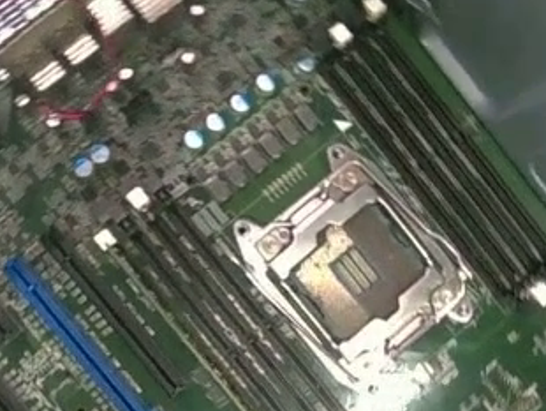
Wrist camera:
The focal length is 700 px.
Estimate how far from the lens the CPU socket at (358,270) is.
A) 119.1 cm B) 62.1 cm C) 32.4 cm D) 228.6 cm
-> C) 32.4 cm
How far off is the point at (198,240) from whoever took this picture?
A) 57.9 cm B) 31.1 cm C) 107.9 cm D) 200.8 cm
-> B) 31.1 cm
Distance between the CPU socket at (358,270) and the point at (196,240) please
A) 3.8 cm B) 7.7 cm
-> B) 7.7 cm
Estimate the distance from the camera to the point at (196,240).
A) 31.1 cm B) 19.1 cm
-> A) 31.1 cm
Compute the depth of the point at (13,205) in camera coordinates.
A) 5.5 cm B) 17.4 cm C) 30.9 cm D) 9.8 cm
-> C) 30.9 cm
